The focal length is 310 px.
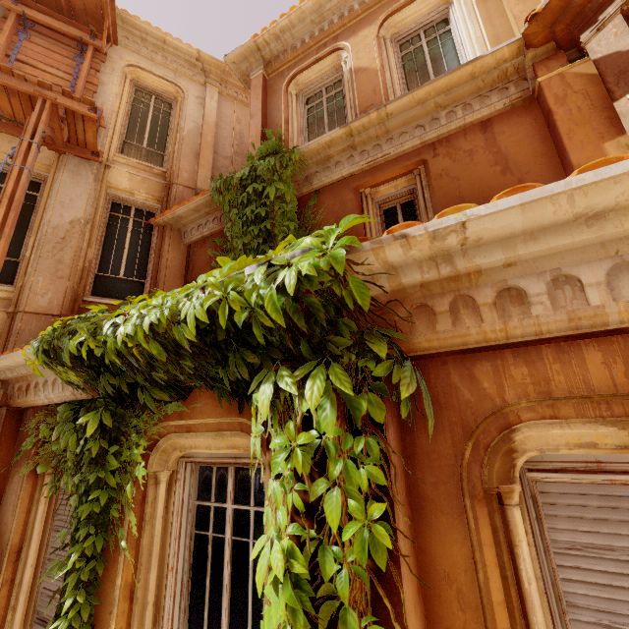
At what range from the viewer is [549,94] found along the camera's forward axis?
416 cm

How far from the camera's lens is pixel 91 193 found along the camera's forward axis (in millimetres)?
7000

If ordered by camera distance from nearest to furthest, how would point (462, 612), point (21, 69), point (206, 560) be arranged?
point (462, 612) → point (206, 560) → point (21, 69)

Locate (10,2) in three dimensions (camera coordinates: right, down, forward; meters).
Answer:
(-6.76, -6.93, 6.98)

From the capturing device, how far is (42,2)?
24.6ft

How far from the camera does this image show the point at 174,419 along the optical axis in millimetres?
3010

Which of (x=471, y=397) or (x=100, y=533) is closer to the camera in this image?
(x=471, y=397)

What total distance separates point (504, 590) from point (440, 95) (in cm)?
594

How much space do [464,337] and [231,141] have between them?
996 centimetres

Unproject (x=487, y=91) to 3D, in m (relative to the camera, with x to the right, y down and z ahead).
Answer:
(2.61, -3.35, 4.74)

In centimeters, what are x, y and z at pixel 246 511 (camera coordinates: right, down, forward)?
(-62, 180, 287)

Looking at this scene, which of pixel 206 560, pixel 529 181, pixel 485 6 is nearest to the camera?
pixel 206 560

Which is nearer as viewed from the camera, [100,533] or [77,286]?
[100,533]

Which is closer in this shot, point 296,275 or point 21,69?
point 296,275

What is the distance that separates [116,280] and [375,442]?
742cm

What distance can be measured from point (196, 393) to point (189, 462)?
0.81 meters

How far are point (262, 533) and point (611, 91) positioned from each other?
589cm

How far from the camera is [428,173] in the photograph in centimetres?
507

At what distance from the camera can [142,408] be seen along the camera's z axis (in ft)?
10.1

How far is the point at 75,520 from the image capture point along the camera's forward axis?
10.2 ft

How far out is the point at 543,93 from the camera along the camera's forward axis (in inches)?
167

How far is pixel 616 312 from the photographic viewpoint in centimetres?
152

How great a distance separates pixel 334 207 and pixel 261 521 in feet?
16.2
